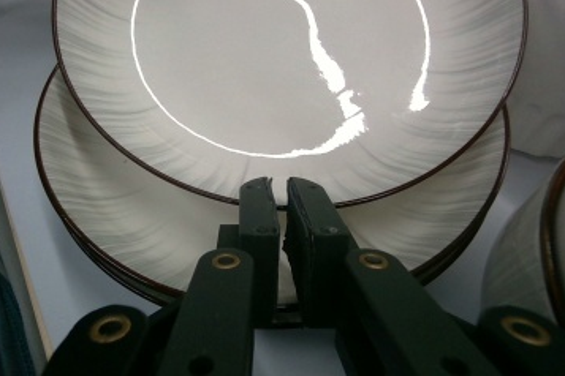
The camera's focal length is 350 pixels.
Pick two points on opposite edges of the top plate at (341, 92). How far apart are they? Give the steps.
Actual size: about 14.0 cm
Edges: (78, 101), (502, 101)
Size in the image = 502 - 78 = 424 px
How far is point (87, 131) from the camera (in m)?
0.114
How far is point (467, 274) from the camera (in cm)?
13.1
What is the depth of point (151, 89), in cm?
12.8
